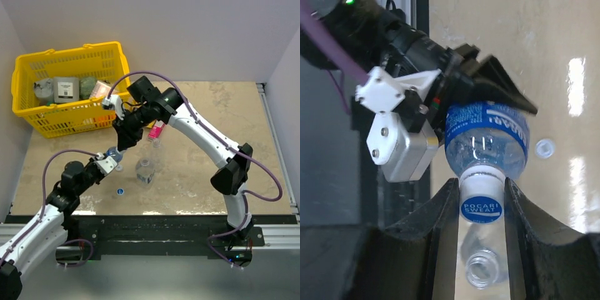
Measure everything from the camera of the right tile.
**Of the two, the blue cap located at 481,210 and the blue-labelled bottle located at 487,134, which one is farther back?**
The blue-labelled bottle

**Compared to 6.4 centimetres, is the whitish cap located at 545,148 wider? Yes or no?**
No

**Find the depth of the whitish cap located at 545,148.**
About 37.8 centimetres

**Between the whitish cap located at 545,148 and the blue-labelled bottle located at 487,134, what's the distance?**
About 23.1 centimetres

